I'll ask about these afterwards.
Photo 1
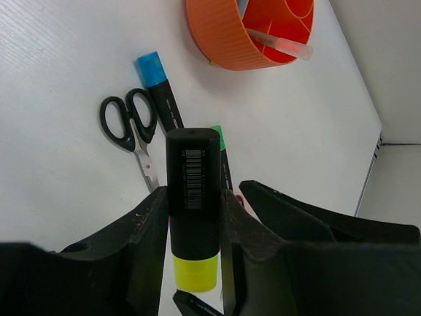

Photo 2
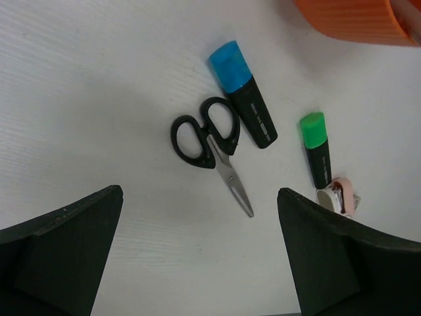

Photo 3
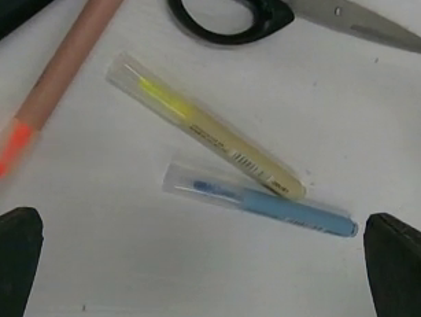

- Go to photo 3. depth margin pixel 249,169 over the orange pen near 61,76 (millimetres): 47
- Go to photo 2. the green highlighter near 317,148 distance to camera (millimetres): 278
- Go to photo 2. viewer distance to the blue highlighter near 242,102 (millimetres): 218
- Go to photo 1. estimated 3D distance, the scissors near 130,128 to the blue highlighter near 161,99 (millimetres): 49
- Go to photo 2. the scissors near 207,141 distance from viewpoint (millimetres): 231
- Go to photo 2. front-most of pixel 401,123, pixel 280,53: pixel 280,53
